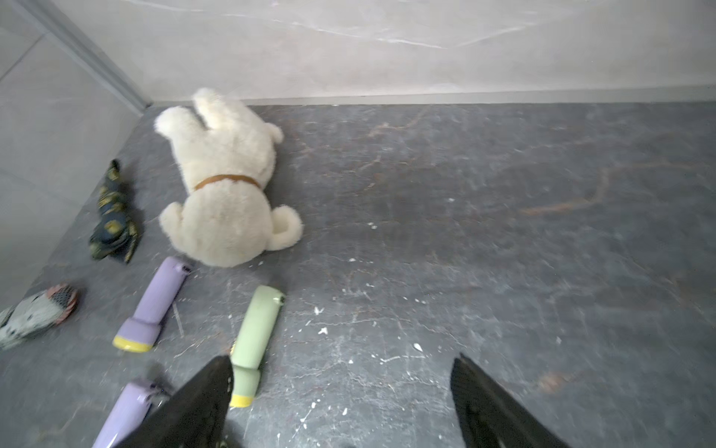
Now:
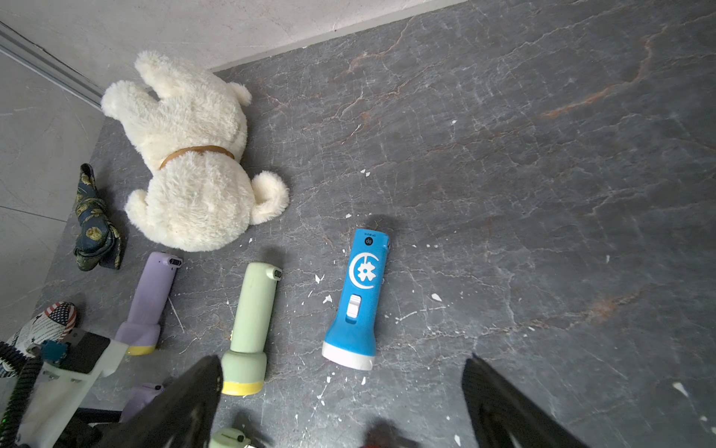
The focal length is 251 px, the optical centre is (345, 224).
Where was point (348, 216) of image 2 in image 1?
[352, 260]
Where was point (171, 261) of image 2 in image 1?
[184, 268]
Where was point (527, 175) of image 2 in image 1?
[504, 257]
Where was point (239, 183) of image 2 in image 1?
[264, 214]
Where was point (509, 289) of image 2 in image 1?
[479, 352]
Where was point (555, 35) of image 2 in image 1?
[538, 150]
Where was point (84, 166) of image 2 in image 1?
[114, 161]
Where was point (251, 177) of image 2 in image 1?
[272, 208]
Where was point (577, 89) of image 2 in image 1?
[550, 197]
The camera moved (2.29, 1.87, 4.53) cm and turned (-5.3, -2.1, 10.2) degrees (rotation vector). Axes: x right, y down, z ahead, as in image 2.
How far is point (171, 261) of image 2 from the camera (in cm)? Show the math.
In image 1: (184, 268)
Lens distortion: small
Corrected for the turn = (184, 268) rotated by (5.3, 2.1, -10.2) degrees = (207, 270)
Parallax in x = 207 - 171 = 36 px
Pixels from centre = 207 - 345 = -138 px
Depth = (focal length * move right - pixels from centre * move ahead) / parallax = (251 * 2.29 - (-138) * 4.53) / 36 = (574.79 - (-625.14)) / 36 = 1199.93 / 36 = 33.3 cm
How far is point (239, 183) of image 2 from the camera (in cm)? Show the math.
In image 1: (264, 214)
Lens distortion: small
Corrected for the turn = (264, 214) rotated by (5.3, 2.1, -10.2) degrees = (271, 205)
Parallax in x = 271 - 239 = 32 px
Pixels from centre = 271 - 345 = -74 px
Depth = (focal length * move right - pixels from centre * move ahead) / parallax = (251 * 2.29 - (-74) * 4.53) / 32 = (574.79 - (-335.22)) / 32 = 910.01 / 32 = 28.4 cm
